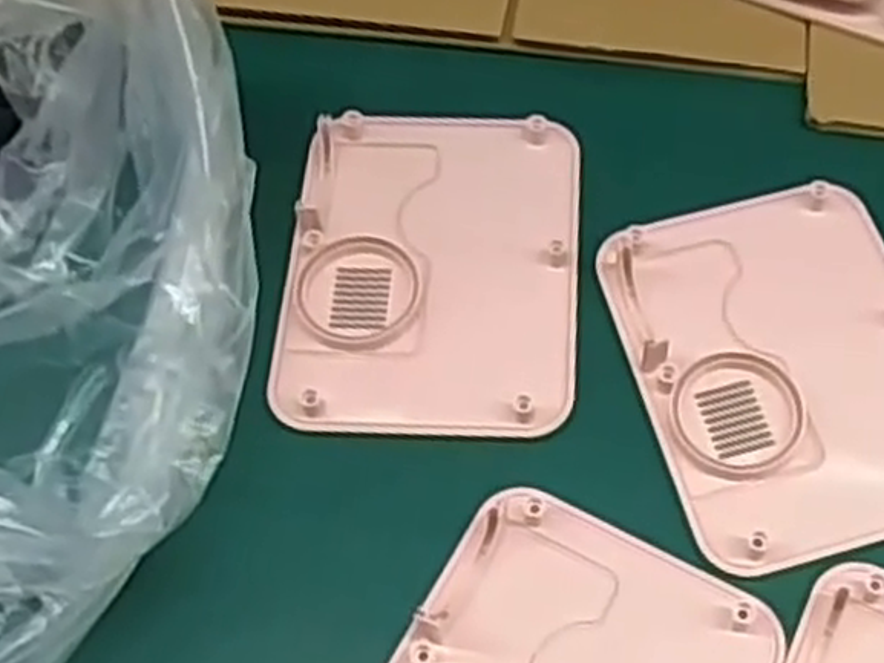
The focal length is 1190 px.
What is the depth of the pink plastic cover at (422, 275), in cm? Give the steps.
Edges: (422, 117), (422, 435)
Real span ≈ 10.8 cm
Span in the image = 435 - 117 = 318 px
Depth = focal length · real span / span in the image = 1190 · 10.8 / 318 = 40.4 cm
